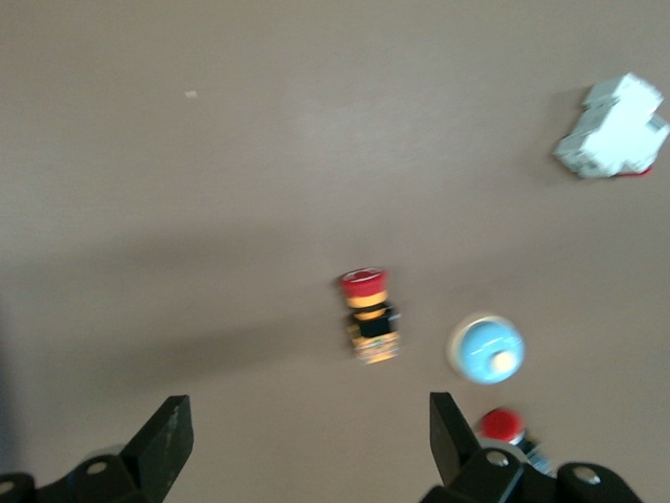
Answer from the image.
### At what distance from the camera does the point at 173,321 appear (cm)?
approx. 34.4 cm

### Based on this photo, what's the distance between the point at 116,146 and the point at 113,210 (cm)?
approx. 5.0 cm

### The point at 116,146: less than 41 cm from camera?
yes

